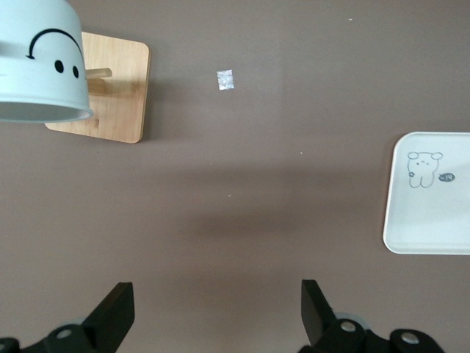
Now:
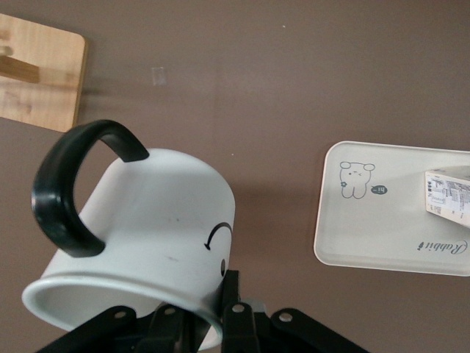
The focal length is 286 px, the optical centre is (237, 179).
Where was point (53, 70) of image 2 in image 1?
[119, 82]
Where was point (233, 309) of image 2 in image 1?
on the gripper
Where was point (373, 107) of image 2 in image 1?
[441, 95]
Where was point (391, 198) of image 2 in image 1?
[459, 184]
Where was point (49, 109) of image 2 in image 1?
[116, 121]
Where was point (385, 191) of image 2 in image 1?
[452, 178]
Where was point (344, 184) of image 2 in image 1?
[412, 174]
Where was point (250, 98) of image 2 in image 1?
[317, 95]
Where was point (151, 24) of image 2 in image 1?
[215, 27]
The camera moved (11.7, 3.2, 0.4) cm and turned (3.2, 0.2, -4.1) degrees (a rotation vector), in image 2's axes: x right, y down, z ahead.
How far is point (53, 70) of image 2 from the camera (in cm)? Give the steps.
Match in image 1: (119, 82)
Lens distortion: small
With the camera's turn undone = (119, 82) rotated by (-3.2, -0.2, 4.1) degrees = (127, 91)
Disparity in x = 127 - 53 = 74 px
Pixels from centre = 127 - 237 = -110 px
Depth = (focal length × move right - pixels from centre × move ahead) / disparity = (286 × 11.7 - (-110) × 0.4) / 74 = (3346.2 - (-44)) / 74 = 3390.2 / 74 = 45.8 cm
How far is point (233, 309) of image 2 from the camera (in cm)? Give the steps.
Match in image 1: it moves with the camera, so can't triangulate
Estimated depth ≈ 11.7 cm
